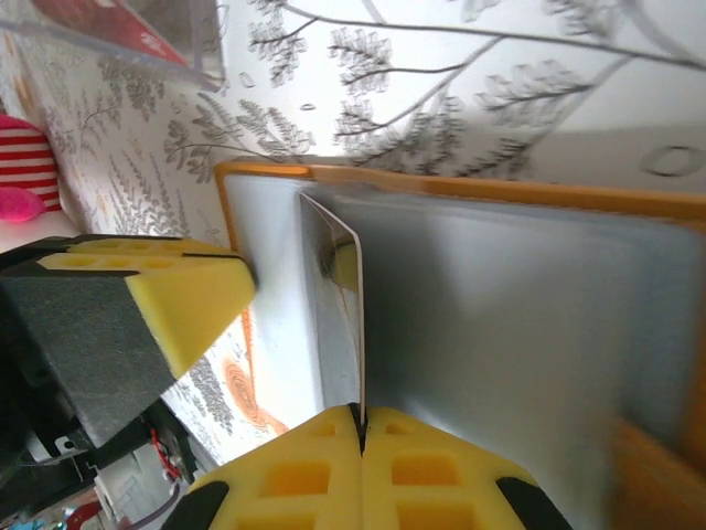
### Taking 7 centimetres as the threshold, is point (445, 505) beyond it from the camera?
[a] No [b] Yes
[a] No

### Looking at this photo, what's the depth of point (576, 115)?
[a] 3.2 centimetres [b] 14.2 centimetres [c] 6.7 centimetres
[c] 6.7 centimetres

### What's the as-the-crow-flies distance from point (235, 119) to point (450, 320)?
[a] 18.8 centimetres [b] 9.8 centimetres
[b] 9.8 centimetres

### Give me the range from the camera to point (235, 119).
[a] 3.8 centimetres [b] 7.3 centimetres [c] 14.2 centimetres
[c] 14.2 centimetres

### Which one is closer up, point (253, 368) or point (474, 293)?
[a] point (474, 293) [b] point (253, 368)
[a] point (474, 293)

